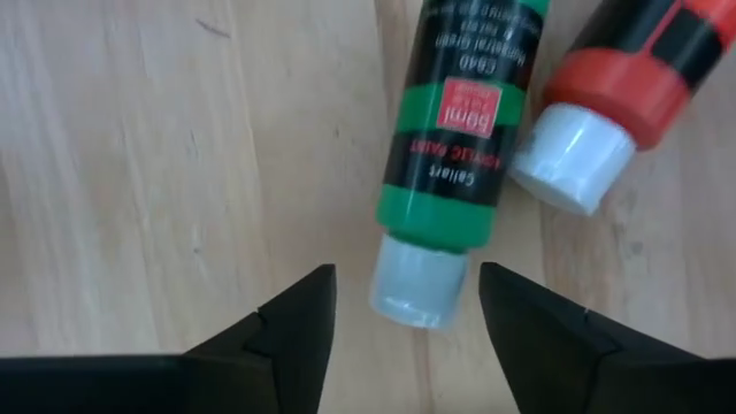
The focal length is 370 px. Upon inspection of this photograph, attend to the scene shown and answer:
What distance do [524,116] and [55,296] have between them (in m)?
0.181

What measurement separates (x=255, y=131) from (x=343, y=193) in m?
0.037

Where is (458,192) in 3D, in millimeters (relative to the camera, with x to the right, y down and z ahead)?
(22, -5, 95)

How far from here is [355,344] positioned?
5.25 inches

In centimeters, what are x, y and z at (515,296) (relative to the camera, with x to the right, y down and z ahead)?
(3.3, 1.9, 8.4)

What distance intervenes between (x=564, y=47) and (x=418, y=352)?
11.4 cm

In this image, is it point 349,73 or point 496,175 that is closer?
point 496,175

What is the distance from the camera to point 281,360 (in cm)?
6.1

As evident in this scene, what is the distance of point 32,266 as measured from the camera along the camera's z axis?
0.449ft

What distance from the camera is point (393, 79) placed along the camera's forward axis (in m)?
0.124

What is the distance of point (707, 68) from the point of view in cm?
9.2

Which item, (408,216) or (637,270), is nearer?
(408,216)

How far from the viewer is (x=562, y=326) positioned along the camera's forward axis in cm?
6.8

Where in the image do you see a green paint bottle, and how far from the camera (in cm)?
(454,161), 9.4 cm

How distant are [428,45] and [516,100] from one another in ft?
0.088

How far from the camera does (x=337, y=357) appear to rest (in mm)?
134

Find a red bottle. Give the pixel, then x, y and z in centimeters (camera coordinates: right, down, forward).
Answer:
[627, 75], at (6.3, -3.3, 9.0)

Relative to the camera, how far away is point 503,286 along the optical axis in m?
0.089

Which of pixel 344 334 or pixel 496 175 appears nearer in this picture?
pixel 496 175
